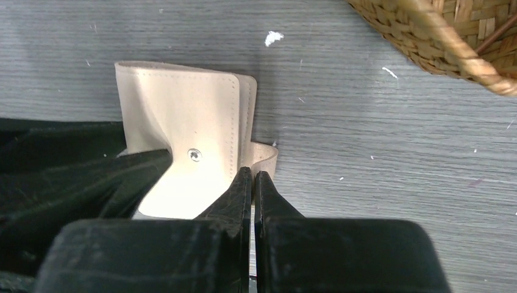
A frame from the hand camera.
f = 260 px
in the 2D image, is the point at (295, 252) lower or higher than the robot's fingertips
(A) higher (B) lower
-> B
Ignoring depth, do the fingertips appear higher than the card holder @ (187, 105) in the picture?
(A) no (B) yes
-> A
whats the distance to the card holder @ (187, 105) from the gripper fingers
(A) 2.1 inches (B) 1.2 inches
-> A
